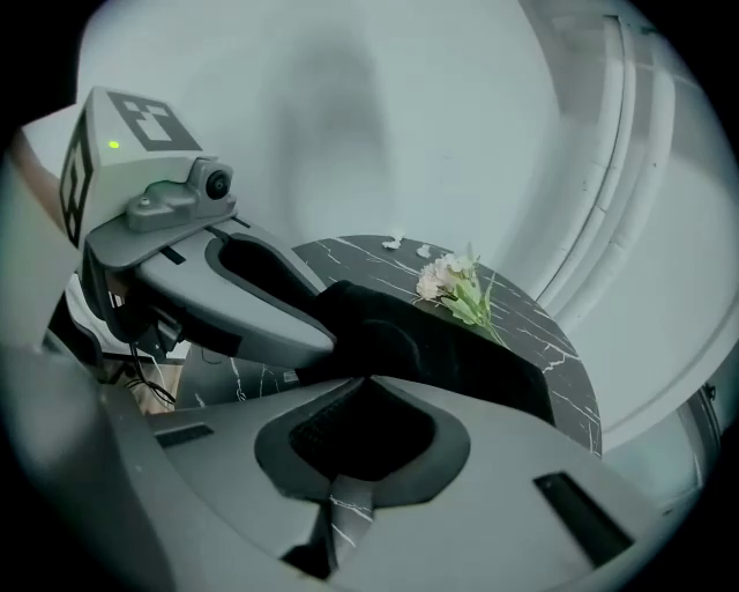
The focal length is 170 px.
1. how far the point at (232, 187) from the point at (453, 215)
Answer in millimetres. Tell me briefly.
The distance of the point at (232, 187) from the point at (453, 215) is about 708 mm.
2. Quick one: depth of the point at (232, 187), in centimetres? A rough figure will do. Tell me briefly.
Along the camera's viewing axis, the point at (232, 187) is 34 cm out.
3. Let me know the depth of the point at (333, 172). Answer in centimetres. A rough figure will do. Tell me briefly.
Measured from the camera, the point at (333, 172) is 41 cm away.
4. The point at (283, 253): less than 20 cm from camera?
yep
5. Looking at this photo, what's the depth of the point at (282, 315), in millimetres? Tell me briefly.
The point at (282, 315) appears at a camera distance of 75 mm.
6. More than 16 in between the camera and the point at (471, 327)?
nope
